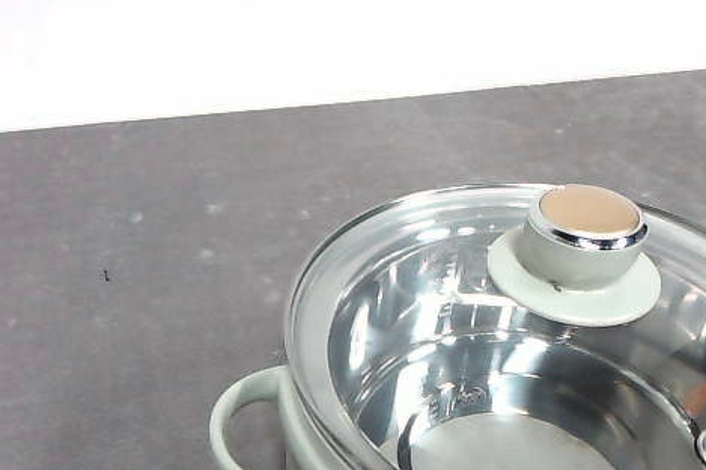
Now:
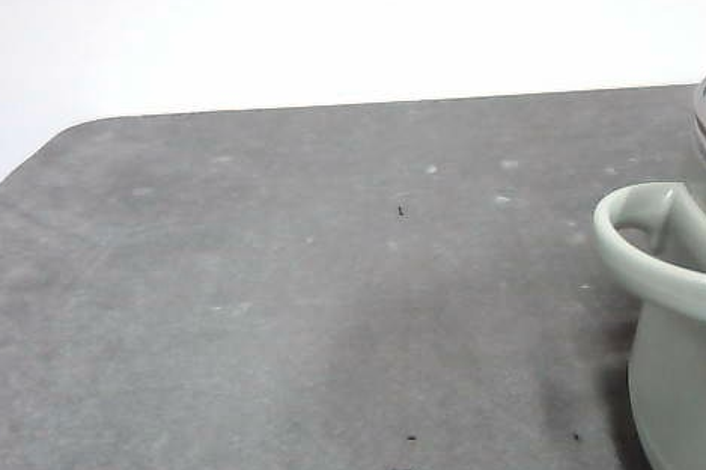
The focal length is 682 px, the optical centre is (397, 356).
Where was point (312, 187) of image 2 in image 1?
[11, 250]
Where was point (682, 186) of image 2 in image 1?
[281, 372]
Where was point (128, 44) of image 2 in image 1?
out of view
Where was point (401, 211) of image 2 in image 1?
[106, 276]
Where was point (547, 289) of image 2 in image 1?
[243, 360]
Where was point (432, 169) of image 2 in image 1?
[138, 218]
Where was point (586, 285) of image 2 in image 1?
[277, 351]
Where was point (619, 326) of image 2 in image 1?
hidden
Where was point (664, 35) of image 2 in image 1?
[351, 56]
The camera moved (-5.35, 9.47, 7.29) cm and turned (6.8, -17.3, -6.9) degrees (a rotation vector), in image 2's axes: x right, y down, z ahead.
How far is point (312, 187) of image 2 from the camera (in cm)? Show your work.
Match in image 1: (11, 250)
Lens distortion: small
With the camera's turn undone = (11, 250) rotated by (-6.8, 17.3, 6.9) degrees = (261, 311)
Parallax in y = 311 - 187 = 124 px
Pixels from centre = 311 - 356 = -45 px
Depth = (focal length × move down - pixels from centre × move ahead) / parallax = (682 × 9.47 - (-45) × 7.29) / 124 = (6458.54 - (-328.05)) / 124 = 6786.59 / 124 = 54.7 cm
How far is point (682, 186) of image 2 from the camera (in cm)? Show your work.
Match in image 1: (281, 372)
Lens distortion: small
With the camera's turn undone = (281, 372) rotated by (-6.8, 17.3, 6.9) degrees = (482, 452)
Parallax in y = 452 - 186 = 266 px
Pixels from centre = 452 - 356 = 96 px
Depth = (focal length × move down - pixels from centre × move ahead) / parallax = (682 × 9.47 - 96 × 7.29) / 266 = (6458.54 - 699.84) / 266 = 5758.7 / 266 = 21.6 cm
